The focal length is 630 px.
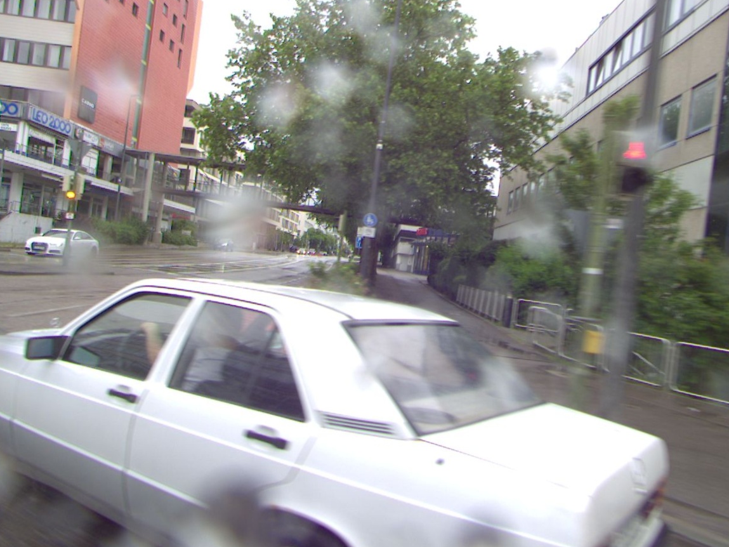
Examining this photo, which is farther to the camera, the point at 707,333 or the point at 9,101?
the point at 9,101

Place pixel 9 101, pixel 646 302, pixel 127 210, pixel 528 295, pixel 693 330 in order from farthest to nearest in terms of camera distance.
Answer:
pixel 127 210 > pixel 9 101 > pixel 528 295 > pixel 646 302 > pixel 693 330

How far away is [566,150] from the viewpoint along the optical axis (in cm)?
1415

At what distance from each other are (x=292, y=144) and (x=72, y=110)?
34.6 metres

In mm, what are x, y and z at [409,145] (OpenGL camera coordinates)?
(1824, 4899, -24774)

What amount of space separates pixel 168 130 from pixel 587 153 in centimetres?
6648

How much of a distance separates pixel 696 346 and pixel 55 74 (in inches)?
2148

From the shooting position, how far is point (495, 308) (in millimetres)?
20908

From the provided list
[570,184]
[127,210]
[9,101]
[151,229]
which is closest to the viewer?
[570,184]

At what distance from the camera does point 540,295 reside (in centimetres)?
1890

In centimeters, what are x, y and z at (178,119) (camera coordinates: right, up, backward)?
(-2170, 1735, -7450)

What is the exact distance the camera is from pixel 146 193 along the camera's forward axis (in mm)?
59779

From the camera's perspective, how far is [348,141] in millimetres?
25441

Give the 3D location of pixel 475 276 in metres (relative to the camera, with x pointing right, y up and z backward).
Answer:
(4.99, -0.11, -27.75)

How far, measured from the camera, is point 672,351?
33.6 ft

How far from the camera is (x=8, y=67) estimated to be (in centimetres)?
5222

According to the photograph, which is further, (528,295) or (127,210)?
(127,210)

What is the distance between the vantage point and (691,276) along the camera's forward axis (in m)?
10.6

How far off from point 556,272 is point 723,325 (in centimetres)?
905

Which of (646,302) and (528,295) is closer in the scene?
(646,302)

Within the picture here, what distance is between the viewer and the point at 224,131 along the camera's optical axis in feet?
88.3

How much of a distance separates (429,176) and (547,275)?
6.20 m

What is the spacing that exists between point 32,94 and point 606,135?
57.2m
